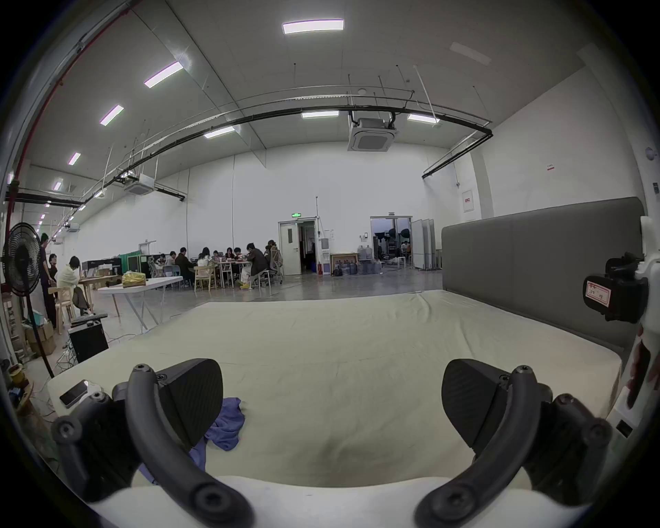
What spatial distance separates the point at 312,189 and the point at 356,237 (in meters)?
2.436

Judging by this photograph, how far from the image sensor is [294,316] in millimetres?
1088

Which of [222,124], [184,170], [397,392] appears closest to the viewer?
[397,392]

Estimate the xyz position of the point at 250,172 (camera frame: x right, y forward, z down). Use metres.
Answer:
(-3.237, 6.920, -3.738)

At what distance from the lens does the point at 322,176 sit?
7.013 meters

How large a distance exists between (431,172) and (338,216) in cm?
403.6

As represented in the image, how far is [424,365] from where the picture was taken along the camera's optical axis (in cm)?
50.5

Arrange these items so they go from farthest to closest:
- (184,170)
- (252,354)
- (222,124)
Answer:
(184,170)
(222,124)
(252,354)

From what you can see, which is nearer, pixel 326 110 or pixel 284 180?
pixel 326 110

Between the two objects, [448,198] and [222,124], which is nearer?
[222,124]

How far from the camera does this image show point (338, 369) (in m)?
0.547

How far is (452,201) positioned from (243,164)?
891.8 centimetres

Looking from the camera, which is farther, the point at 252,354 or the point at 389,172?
the point at 389,172

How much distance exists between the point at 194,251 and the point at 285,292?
219.06 inches

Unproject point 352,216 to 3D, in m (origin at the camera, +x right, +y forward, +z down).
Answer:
(0.842, 7.124, -1.798)

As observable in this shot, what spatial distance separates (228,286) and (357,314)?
17.073 ft

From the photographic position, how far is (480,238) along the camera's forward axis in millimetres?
947

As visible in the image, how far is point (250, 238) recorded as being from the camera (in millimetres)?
7100

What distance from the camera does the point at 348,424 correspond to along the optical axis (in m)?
0.322

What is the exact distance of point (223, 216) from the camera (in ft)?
22.951

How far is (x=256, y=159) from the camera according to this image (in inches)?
271.09

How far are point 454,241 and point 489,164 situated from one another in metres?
7.830

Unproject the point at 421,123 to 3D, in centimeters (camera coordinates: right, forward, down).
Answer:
(327.4, 532.4, -507.3)
